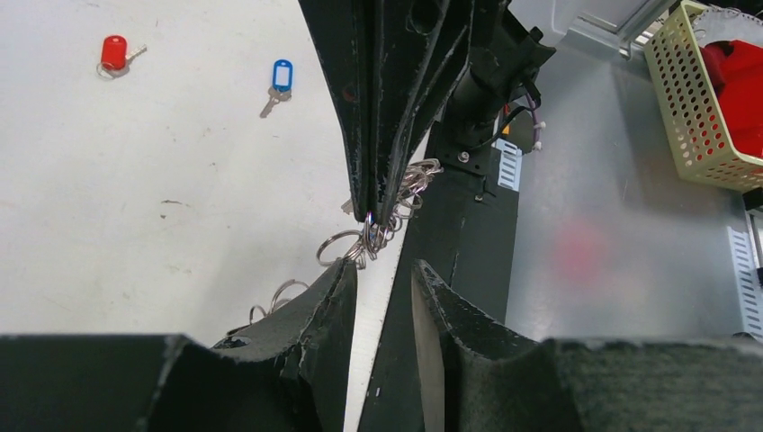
### Along the gripper's forward direction, how far do the fingertips have left to the red-tagged key at pixel (115,42)? No need to be exact.
About 329 mm

### Is the red-tagged key at pixel (115,42) right of the gripper or left of it?
Left

### how far to the blue-tagged key at pixel (282,67) from the fingertips
No need to be exact.
About 388 mm

